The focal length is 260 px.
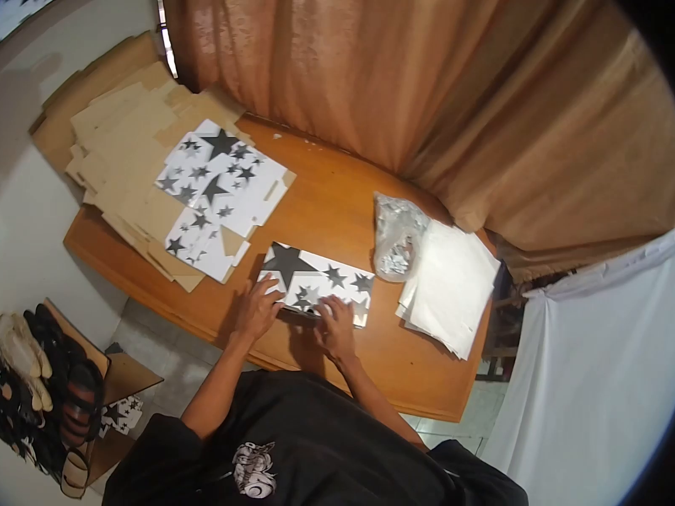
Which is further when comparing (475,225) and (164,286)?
(475,225)

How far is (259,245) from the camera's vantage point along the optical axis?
2.341ft

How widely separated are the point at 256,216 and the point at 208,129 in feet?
1.07

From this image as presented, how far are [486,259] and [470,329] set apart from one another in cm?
29.5

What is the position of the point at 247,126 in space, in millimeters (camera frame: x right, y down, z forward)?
(-309, -457, 813)

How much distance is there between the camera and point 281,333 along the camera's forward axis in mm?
657

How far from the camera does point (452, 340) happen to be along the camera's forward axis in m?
0.74

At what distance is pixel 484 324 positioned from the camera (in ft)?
2.66

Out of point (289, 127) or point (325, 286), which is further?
point (289, 127)

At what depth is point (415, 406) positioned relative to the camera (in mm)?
662

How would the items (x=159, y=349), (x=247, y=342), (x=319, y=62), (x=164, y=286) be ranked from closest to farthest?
(x=247, y=342) < (x=319, y=62) < (x=164, y=286) < (x=159, y=349)

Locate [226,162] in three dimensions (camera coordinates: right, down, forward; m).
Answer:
(-0.329, -0.276, 0.701)

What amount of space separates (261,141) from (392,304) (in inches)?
26.65

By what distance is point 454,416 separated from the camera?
69.2 cm

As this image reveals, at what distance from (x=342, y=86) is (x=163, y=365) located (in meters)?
1.49

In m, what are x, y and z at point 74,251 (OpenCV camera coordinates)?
(-0.904, -0.006, 0.551)

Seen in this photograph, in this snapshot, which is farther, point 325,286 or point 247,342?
point 325,286

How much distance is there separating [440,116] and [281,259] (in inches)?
23.11

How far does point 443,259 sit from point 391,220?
0.22 metres

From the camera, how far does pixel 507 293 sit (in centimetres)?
158.5

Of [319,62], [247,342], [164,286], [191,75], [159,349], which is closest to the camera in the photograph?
[247,342]

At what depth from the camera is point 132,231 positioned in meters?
0.56

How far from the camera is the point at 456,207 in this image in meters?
0.82
